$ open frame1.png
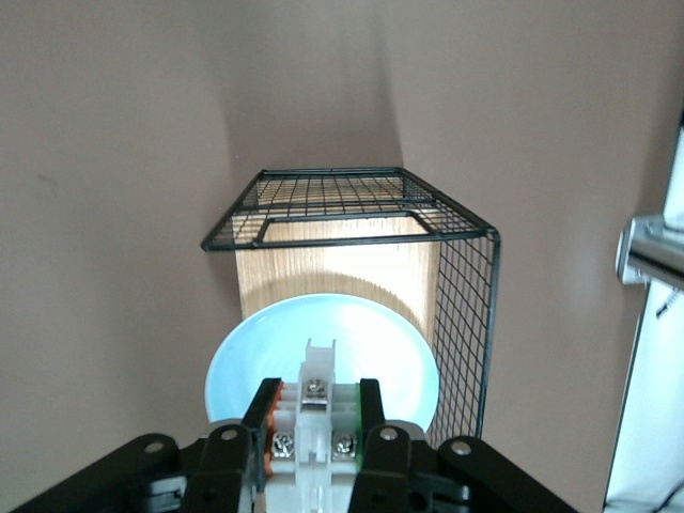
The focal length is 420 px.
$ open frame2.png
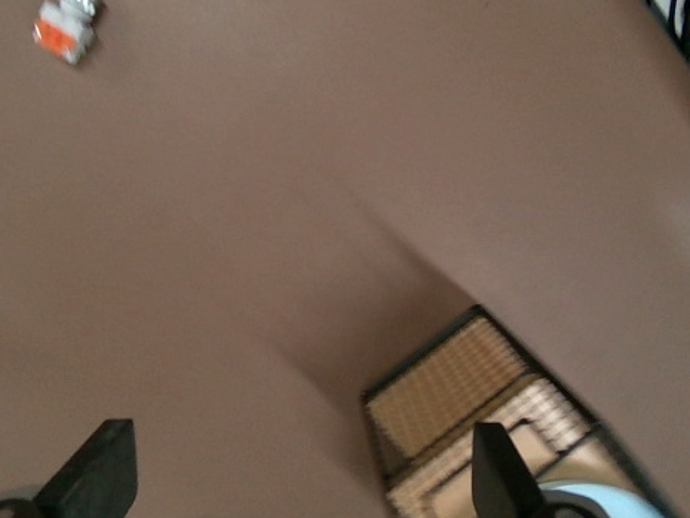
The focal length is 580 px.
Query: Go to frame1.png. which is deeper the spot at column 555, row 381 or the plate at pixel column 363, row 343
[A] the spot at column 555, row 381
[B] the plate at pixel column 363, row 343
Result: [A]
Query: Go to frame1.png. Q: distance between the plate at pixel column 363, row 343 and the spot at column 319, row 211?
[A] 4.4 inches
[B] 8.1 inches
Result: [A]
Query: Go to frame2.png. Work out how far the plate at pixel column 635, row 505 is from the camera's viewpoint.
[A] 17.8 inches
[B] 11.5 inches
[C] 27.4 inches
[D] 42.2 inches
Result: [A]
